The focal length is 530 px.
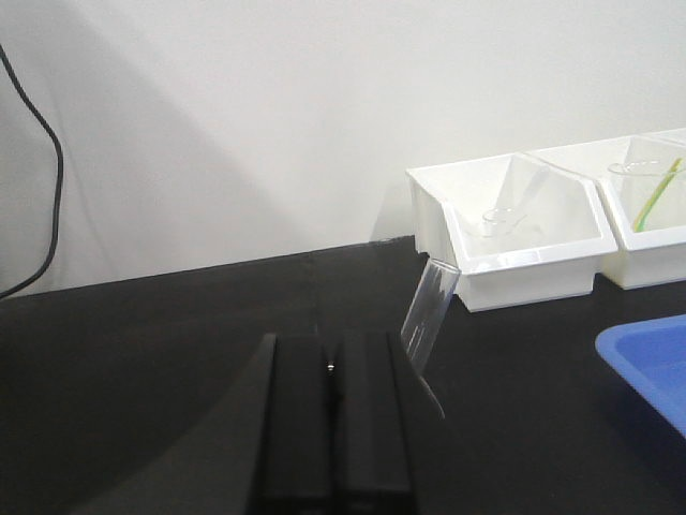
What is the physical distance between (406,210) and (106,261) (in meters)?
0.442

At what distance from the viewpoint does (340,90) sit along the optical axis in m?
0.725

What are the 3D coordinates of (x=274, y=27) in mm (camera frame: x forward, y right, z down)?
(695, -78, -272)

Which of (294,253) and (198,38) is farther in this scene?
(294,253)

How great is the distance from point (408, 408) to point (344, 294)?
21.37 inches

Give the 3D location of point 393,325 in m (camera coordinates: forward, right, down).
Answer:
(0.548, 0.061, 0.092)

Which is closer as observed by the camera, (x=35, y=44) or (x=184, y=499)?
(x=184, y=499)

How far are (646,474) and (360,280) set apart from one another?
1.235 feet

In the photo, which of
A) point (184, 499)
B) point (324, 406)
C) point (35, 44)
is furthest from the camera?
point (35, 44)

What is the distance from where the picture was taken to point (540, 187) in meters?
0.627

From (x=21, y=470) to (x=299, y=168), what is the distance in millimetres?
479

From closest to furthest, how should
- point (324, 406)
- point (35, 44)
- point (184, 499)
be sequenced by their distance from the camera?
point (184, 499) → point (324, 406) → point (35, 44)

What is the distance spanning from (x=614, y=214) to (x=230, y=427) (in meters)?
0.530

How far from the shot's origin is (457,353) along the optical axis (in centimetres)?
48.1

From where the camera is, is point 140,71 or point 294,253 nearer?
point 140,71

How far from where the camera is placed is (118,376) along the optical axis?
524 mm

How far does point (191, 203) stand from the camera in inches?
29.77

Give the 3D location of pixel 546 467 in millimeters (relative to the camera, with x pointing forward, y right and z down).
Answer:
(347, 136, 149)

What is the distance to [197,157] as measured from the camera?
2.419ft

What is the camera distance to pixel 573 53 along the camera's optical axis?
0.734 m

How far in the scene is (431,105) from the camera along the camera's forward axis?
74.2 cm

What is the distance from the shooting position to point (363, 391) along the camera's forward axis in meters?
0.090

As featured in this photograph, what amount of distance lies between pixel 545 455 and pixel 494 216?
403 millimetres
